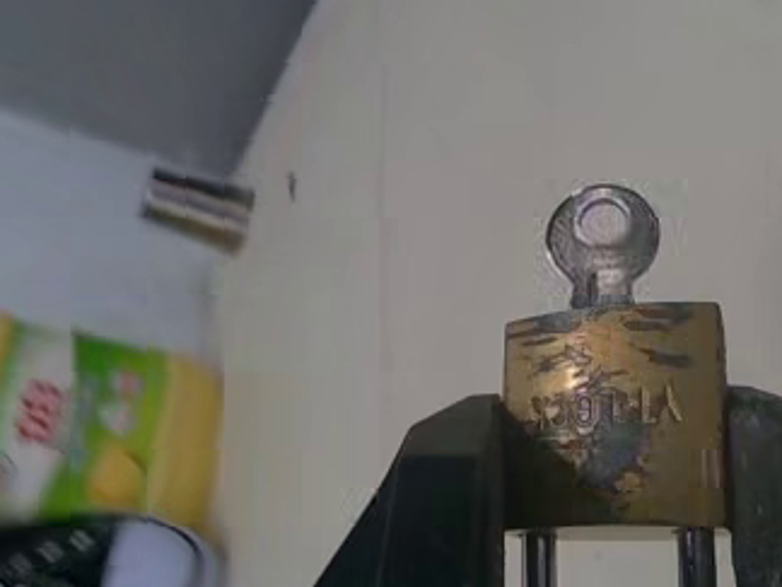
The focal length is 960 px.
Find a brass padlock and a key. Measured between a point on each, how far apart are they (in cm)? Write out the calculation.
Brass padlock: pixel (611, 411), depth ≈ 9.4 cm
Key: pixel (602, 250), depth ≈ 10.5 cm
Gap across the image ≈ 1.7 cm
Depth gap = 10.5 - 9.4 = 1.1 cm
Straight-line distance = √(gap across the image² + depth gap²) = √(1.7² + 1.1²) = 2.0 cm
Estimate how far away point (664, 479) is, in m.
0.092
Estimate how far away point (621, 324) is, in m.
0.097
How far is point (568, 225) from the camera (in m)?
0.107
